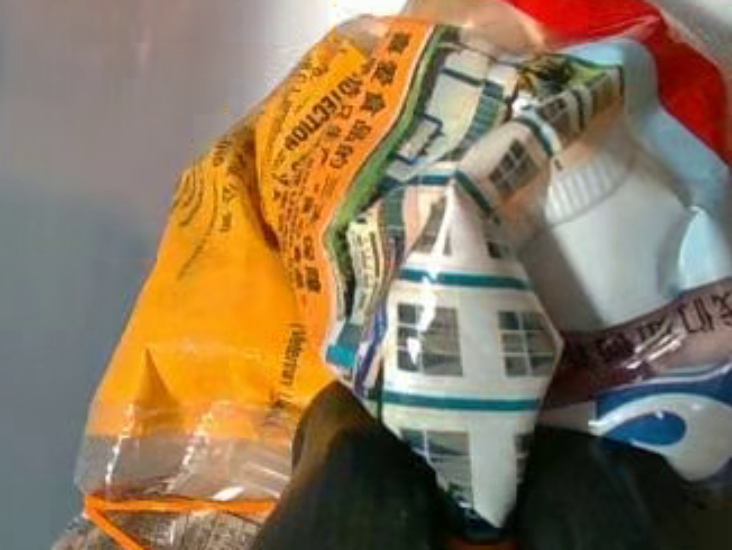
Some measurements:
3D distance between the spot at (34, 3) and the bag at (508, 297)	20.1 cm
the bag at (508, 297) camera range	7.0 cm
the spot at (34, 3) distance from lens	23.2 cm
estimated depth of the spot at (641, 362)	7.3 cm
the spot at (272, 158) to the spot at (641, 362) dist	5.3 cm
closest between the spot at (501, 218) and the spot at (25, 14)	The spot at (501, 218)
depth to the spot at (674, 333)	7.3 cm
